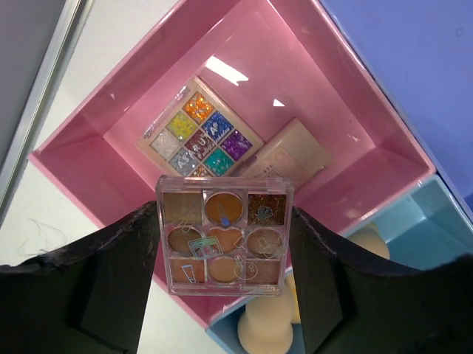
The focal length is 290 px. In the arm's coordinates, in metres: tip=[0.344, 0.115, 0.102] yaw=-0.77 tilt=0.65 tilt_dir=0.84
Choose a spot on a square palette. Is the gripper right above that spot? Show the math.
Square palette: at (225, 225)
Going straight down, the gripper lands at: (224, 212)
Gap right in the picture ≈ 0.001 m
Gap up in the picture ≈ -0.003 m
Picture right, in the arm's axes = (cos(yaw), sin(yaw)) = (cos(-0.77), sin(-0.77)) = (0.718, -0.696)
Picture up, in the arm's axes = (-sin(yaw), cos(yaw)) = (0.696, 0.718)
Move = gap right * picture right + gap up * picture up = 0.001 * (0.718, -0.696) + (-0.003) * (0.696, 0.718) = (-0.001, -0.003) m
New position = tip + move = (0.344, 0.115) + (-0.001, -0.003) = (0.343, 0.112) m
Length of the move = sqrt((-0.001)^2 + (-0.003)^2) = 0.003 m
Lined up (within 0.02 m)? 0.003 < 0.02, so yes
